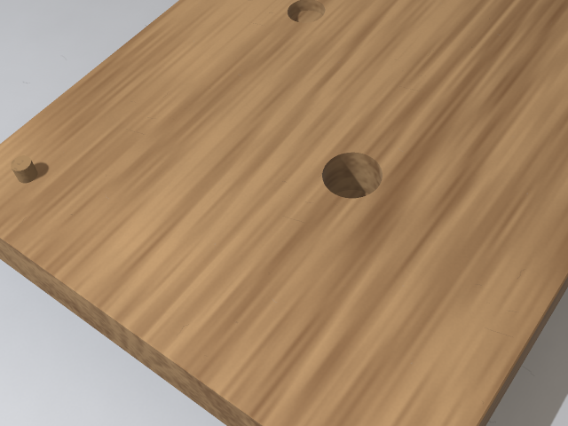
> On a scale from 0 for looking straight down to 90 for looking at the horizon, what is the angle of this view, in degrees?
37
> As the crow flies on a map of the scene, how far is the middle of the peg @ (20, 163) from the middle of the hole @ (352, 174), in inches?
5
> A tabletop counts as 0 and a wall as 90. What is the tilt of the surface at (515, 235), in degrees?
0
